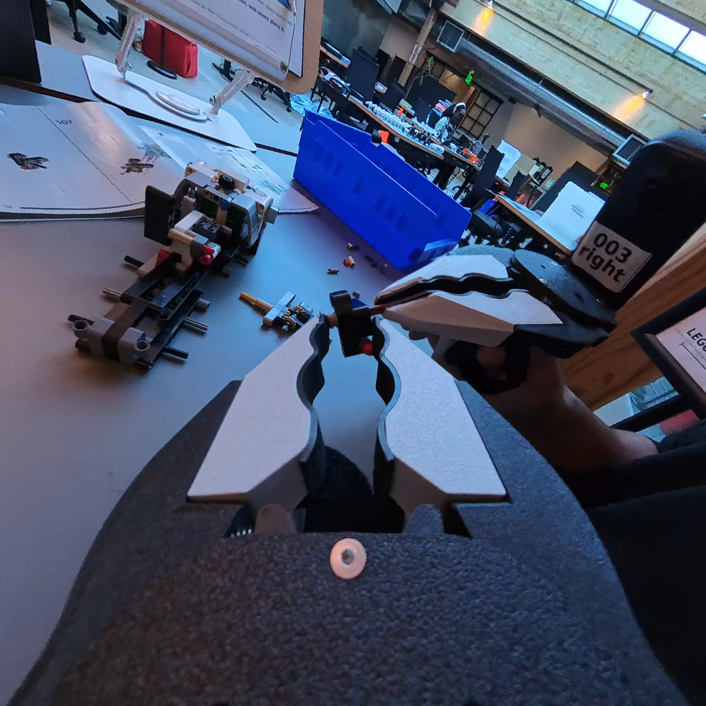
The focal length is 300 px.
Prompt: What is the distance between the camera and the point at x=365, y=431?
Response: 24.4 cm

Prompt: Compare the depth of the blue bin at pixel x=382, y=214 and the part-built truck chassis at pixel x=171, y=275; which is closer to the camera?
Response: the part-built truck chassis

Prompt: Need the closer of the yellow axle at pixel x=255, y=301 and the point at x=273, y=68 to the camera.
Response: the yellow axle at pixel x=255, y=301

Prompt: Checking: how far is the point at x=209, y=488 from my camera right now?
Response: 6.4 cm

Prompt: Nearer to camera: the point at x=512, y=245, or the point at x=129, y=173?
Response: the point at x=129, y=173

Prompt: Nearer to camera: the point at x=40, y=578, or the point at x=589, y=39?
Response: the point at x=40, y=578

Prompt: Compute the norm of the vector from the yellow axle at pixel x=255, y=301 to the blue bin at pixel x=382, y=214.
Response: 29.0 cm

